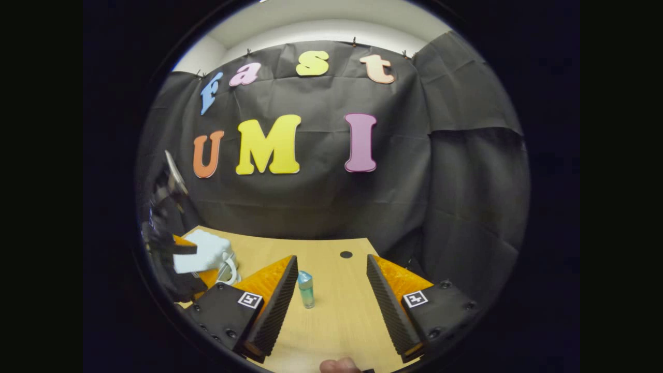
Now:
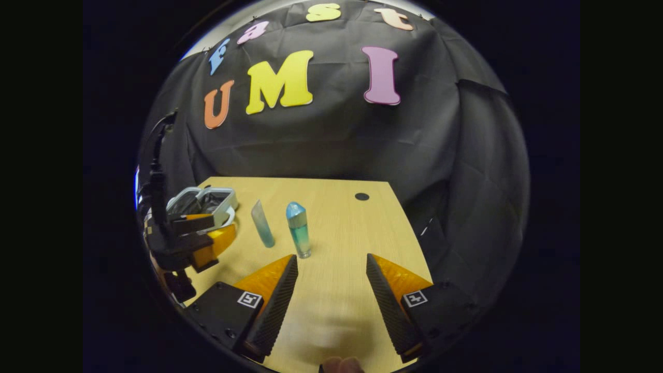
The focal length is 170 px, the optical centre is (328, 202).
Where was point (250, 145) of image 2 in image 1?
[240, 205]
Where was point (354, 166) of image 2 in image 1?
[336, 226]
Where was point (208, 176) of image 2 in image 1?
[198, 225]
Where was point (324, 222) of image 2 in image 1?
[319, 280]
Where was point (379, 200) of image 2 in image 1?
[361, 256]
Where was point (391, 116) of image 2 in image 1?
[368, 180]
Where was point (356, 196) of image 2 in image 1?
[341, 254]
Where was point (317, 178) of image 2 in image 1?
[303, 238]
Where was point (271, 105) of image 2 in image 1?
[261, 170]
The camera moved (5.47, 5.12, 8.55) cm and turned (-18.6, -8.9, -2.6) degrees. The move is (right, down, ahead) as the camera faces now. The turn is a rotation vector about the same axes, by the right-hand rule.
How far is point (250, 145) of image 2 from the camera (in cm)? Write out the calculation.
Same point in image 1: (240, 205)
Lens distortion: too large to triangulate
Depth: about 69.9 cm
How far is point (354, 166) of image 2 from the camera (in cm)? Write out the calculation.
Same point in image 1: (336, 226)
Lens distortion: small
With the camera's turn undone = (336, 226) rotated by (18.6, 8.9, 2.6) degrees = (363, 171)
Parallax in x = 363 - 354 = 9 px, too small to triangulate
Depth: about 69.8 cm
